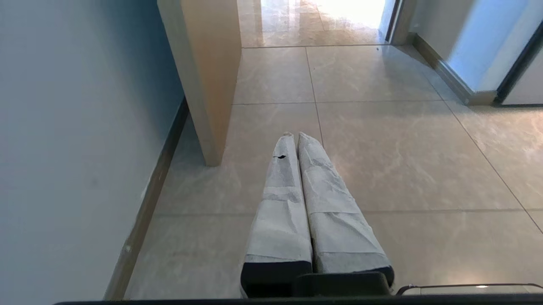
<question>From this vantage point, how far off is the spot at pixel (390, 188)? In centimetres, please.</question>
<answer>95.8 cm</answer>
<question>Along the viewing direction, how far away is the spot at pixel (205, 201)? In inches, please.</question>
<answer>37.0 in</answer>
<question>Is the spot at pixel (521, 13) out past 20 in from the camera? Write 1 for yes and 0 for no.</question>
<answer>1</answer>
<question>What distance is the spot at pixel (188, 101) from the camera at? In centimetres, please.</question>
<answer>84.0 cm</answer>
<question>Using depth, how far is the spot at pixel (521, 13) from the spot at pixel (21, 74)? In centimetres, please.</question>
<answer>148.4 cm</answer>
